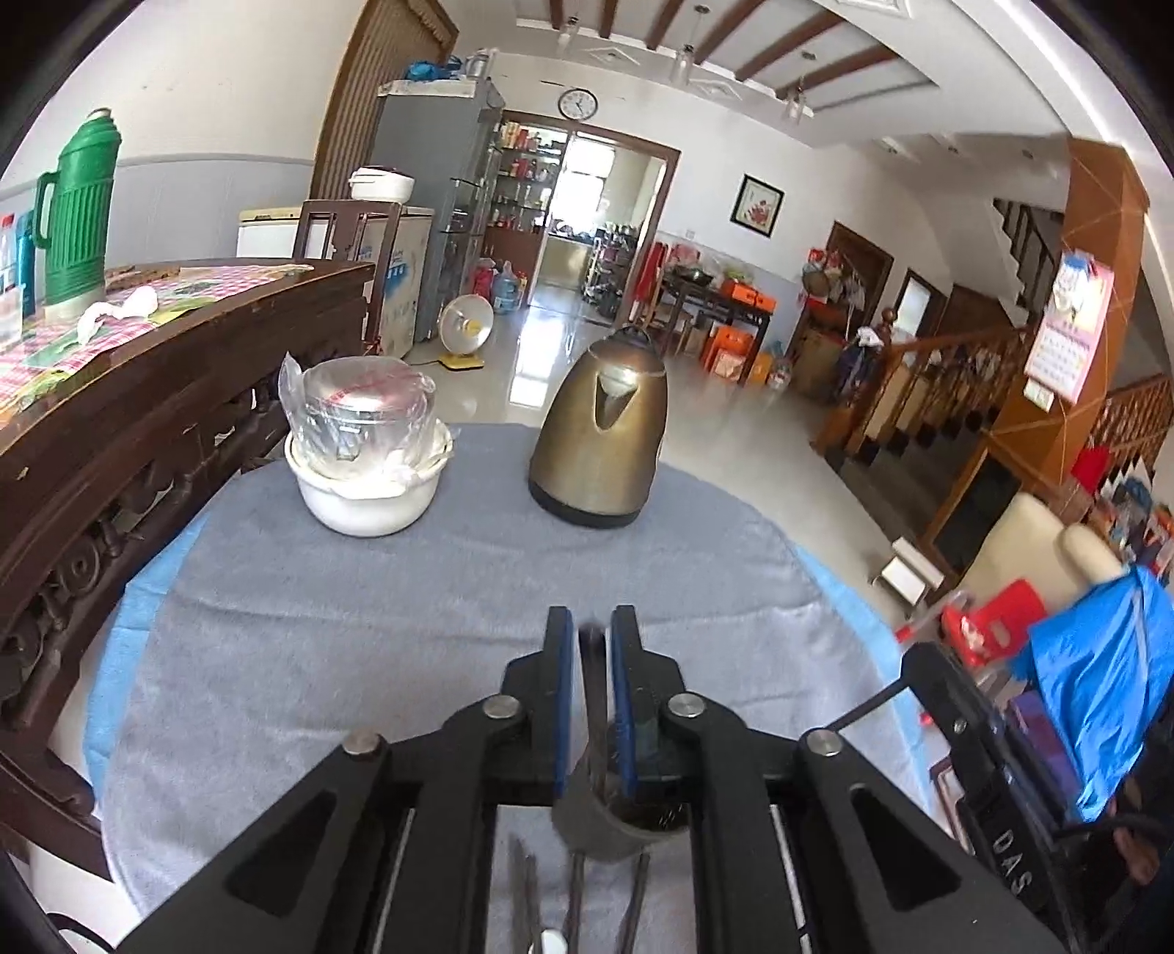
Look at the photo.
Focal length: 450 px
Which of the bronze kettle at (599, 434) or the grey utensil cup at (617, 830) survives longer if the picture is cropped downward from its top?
The grey utensil cup

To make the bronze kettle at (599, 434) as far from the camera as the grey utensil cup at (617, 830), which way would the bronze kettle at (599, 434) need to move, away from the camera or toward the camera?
Toward the camera

